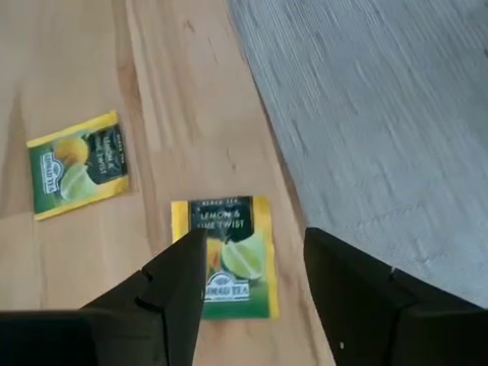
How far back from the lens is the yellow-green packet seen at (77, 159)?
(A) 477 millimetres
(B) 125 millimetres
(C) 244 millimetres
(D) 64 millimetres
C
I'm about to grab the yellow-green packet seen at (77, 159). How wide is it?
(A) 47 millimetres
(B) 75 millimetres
B
